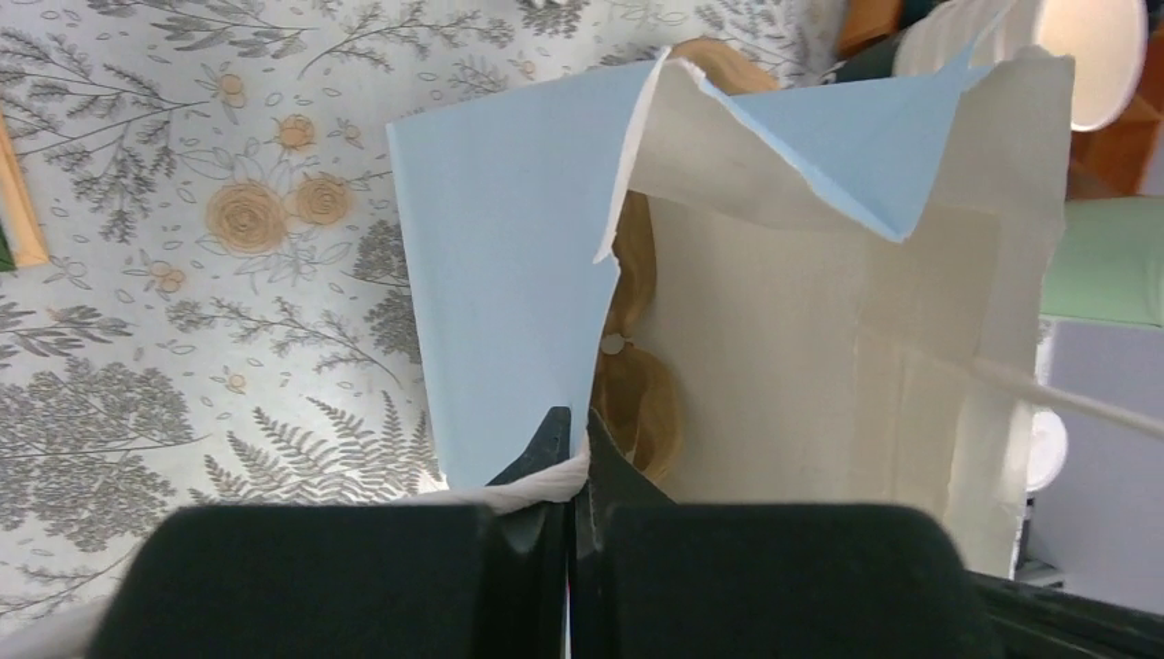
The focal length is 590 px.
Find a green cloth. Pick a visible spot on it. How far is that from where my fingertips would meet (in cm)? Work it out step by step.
Where the fingertips would meet: pixel (576, 410), depth ≈ 14.9 cm
Green cloth: pixel (1101, 284), depth ≈ 45.0 cm
Ahead = object depth - fingertip depth = 45.0 - 14.9 = 30.1 cm
Right of the fingertips ≈ 40.1 cm
Down from the fingertips ≈ -5.8 cm
Total distance = sqrt(ahead^2 + right^2 + down^2) = sqrt(30.1^2 + 40.1^2 + (-5.8)^2) = 50.5 cm
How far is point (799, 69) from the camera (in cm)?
44.9
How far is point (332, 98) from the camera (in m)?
0.337
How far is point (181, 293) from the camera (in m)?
0.323
